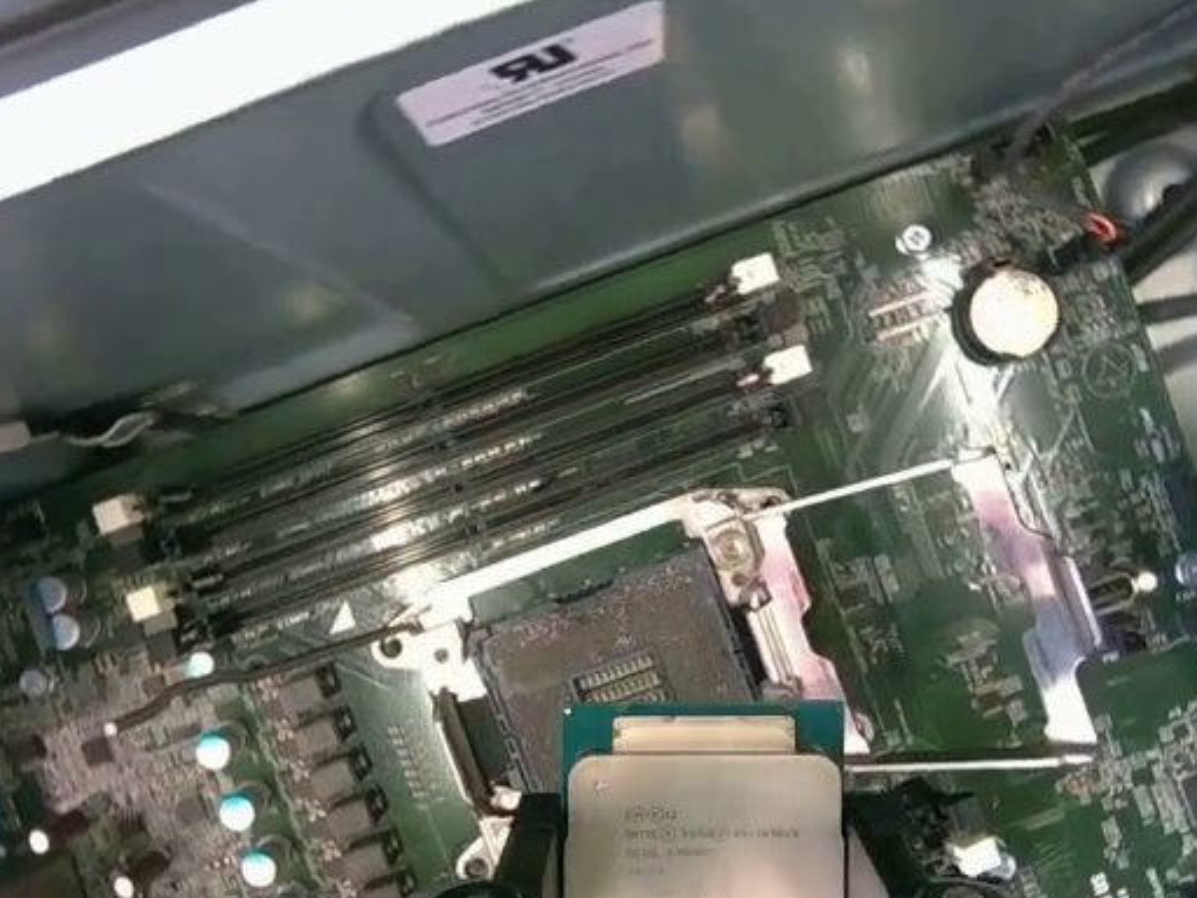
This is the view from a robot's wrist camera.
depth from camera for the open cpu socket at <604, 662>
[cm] 21.4 centimeters
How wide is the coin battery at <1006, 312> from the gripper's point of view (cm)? 2.5 centimeters
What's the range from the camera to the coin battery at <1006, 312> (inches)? 8.2 inches
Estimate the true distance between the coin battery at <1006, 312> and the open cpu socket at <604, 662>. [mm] 122 millimeters
